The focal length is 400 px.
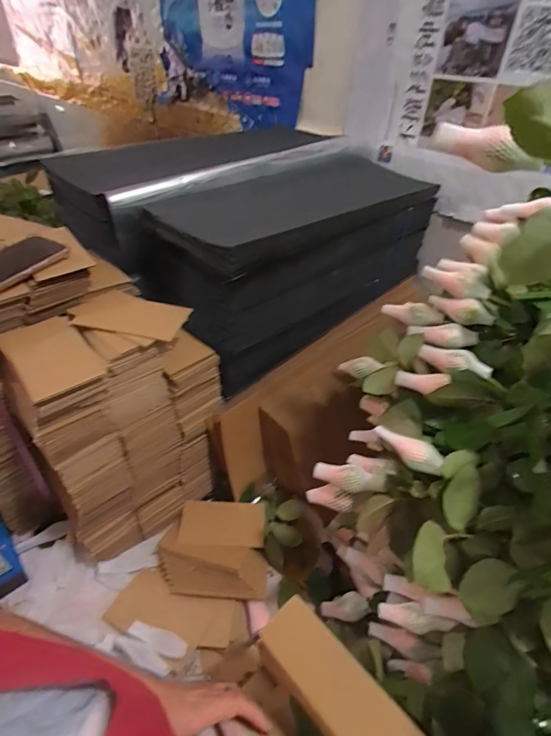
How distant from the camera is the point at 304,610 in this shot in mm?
421

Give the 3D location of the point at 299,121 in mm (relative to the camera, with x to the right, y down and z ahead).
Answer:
(65, -657, 1068)

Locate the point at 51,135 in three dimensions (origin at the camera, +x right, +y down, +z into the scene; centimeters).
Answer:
(-104.2, -108.1, 186.0)

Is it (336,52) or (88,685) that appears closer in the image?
(88,685)

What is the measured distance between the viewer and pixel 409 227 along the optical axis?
2.690 ft

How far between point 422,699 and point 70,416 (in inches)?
19.86

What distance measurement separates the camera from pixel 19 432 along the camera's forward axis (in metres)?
0.583

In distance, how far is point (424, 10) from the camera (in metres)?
0.747

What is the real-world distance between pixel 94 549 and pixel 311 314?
51.8 cm

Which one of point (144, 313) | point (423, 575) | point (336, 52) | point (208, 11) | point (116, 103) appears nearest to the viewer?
point (423, 575)

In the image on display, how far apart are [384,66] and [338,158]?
196 mm

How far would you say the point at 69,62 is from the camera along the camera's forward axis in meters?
1.541

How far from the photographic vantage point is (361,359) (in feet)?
1.811

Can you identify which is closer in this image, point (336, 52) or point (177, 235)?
point (177, 235)

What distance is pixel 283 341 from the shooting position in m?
0.700

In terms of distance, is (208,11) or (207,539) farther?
(208,11)

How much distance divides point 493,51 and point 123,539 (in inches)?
40.49

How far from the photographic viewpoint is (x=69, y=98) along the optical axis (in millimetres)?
1765

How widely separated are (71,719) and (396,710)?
0.915 ft

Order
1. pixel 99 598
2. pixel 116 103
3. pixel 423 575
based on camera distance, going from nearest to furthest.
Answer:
pixel 423 575
pixel 99 598
pixel 116 103

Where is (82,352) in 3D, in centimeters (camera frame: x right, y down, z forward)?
(-23.7, -1.9, 49.0)

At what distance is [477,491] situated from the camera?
1.333 feet

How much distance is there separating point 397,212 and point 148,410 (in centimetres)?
57.2
